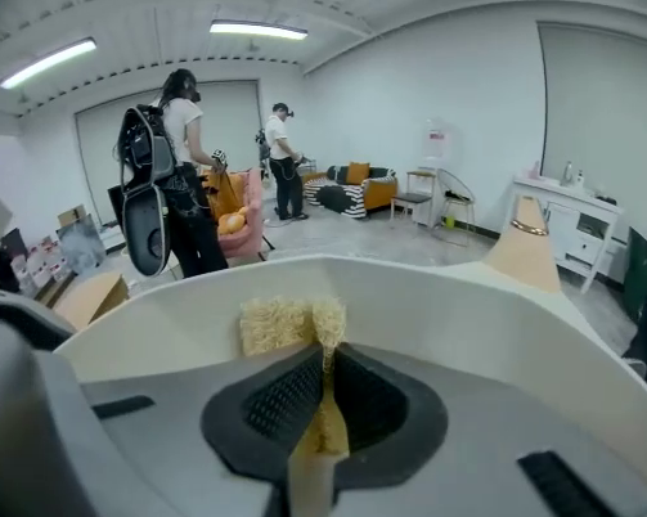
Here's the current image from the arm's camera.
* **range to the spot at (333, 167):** 3.56m.
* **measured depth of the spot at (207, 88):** 2.45m.
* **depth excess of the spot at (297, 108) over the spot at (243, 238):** 2.02m.
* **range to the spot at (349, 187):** 2.70m.
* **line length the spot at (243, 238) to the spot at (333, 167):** 2.81m.
